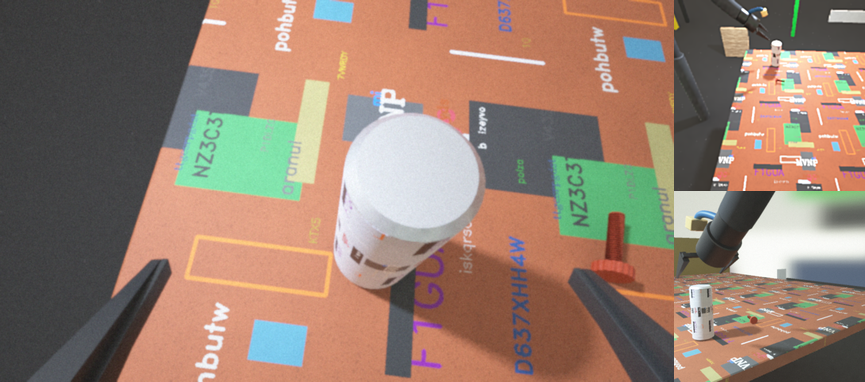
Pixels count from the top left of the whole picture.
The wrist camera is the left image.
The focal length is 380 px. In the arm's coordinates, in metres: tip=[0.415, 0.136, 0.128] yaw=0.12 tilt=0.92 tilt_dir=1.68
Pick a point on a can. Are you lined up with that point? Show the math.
Can: at (404, 196)
Going straight down, the gripper lands at: (340, 314)
Offset right in the image ≈ 0.015 m
Offset up in the image ≈ 0.031 m
Image right, in the arm's axes = (cos(yaw), sin(yaw)) = (cos(0.12), sin(0.12)) = (0.993, 0.120)
Image up, in the arm's axes = (-sin(yaw), cos(yaw)) = (-0.120, 0.993)
Move = offset right × image right + offset up × image up = 0.015 × (0.993, 0.120) + 0.031 × (-0.120, 0.993) = (0.011, 0.033) m
Goal = tip + move = (0.415, 0.136) + (0.011, 0.033) = (0.426, 0.169) m
Distance to move = √(0.011² + 0.033²) = 0.035 m
Lined up (within 0.02 m)? 0.035 ≥ 0.02, so no
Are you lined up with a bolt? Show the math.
Bolt: at (613, 253)
Going straight down, the gripper lands at: (340, 314)
Offset right in the image ≈ 0.180 m
Offset up in the image ≈ 0.042 m
Image right, in the arm's axes = (cos(yaw), sin(yaw)) = (cos(0.12), sin(0.12)) = (0.993, 0.120)
Image up, in the arm's axes = (-sin(yaw), cos(yaw)) = (-0.120, 0.993)
Move = offset right × image right + offset up × image up = 0.180 × (0.993, 0.120) + 0.042 × (-0.120, 0.993) = (0.174, 0.063) m
Goal = tip + move = (0.415, 0.136) + (0.174, 0.063) = (0.589, 0.199) m
Distance to move = √(0.174² + 0.063²) = 0.185 m
Lined up (within 0.02 m)? 0.185 ≥ 0.02, so no
